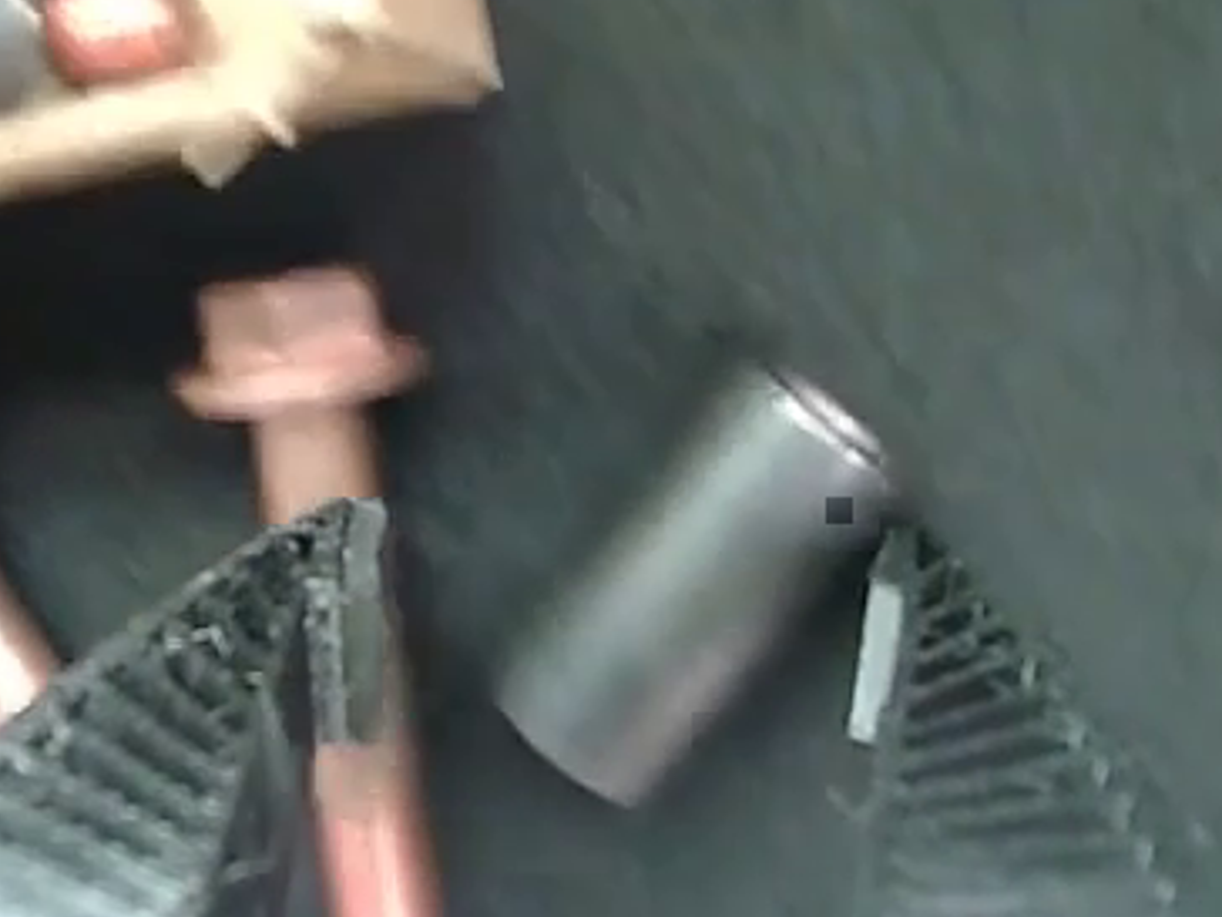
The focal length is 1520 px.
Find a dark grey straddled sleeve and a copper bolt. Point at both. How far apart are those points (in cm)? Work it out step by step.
Dark grey straddled sleeve: pixel (693, 579), depth ≈ 12.4 cm
Copper bolt: pixel (381, 871), depth ≈ 13.1 cm
Offset in the image plane ≈ 3.7 cm
Depth offset = 13.1 - 12.4 = 0.7 cm
Distance = sqrt(offset in the image plane^2 + depth offset^2) = sqrt(3.7^2 + 0.7^2) = 3.8 cm
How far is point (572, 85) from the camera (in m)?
0.137
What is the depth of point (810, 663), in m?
0.135
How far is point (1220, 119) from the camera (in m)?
0.122
